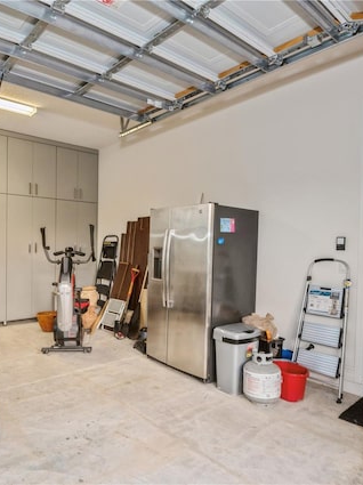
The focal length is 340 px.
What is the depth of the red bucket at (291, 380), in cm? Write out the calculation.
Opposite edges: (290, 360), (290, 402)
True size: about 35.1 cm
Size in the image = 402 - 360 = 42 px
Distance from the camera = focal length * true size / size in the image = 340 * 35.1 / 42 = 284.1 cm
